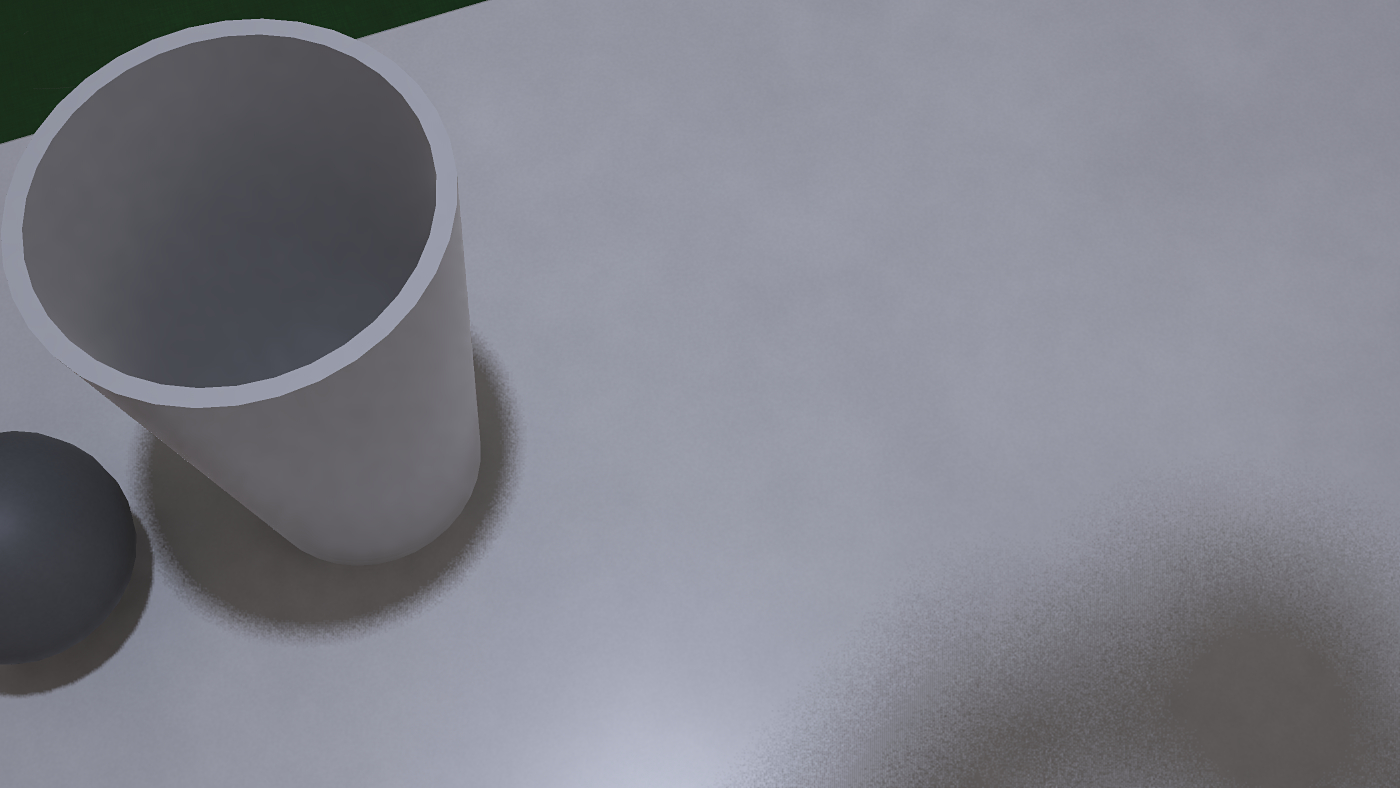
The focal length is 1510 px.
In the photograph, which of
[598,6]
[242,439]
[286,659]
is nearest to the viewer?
[242,439]

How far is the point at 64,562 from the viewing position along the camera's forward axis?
0.264m

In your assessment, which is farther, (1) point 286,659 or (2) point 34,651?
(1) point 286,659

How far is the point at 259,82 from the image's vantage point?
0.239m

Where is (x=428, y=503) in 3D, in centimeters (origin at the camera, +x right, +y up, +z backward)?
(-5.1, -2.0, -28.0)

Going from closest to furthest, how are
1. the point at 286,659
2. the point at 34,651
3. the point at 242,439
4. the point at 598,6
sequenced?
the point at 242,439, the point at 34,651, the point at 286,659, the point at 598,6

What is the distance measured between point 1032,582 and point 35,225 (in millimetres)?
191

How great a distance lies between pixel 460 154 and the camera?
1.112 ft

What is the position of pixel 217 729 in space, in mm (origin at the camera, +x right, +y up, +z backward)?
(-92, -64, -286)

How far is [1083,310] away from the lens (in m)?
0.322

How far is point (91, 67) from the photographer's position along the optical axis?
1.439 meters

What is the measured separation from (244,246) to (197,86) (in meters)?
0.040

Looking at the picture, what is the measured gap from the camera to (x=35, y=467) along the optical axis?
0.874 feet

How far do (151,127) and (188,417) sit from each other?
5.6cm

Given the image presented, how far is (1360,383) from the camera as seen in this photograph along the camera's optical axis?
1.035 ft

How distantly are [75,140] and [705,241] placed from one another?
140mm

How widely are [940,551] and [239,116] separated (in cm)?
15.5

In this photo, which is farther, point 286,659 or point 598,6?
point 598,6

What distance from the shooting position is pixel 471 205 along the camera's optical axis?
33.3 cm

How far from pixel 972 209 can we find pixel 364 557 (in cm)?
15.0

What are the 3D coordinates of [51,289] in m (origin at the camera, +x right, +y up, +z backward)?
(-0.095, 0.015, -0.220)

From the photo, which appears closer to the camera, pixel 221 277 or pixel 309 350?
pixel 221 277

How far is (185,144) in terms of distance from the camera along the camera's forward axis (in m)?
0.245
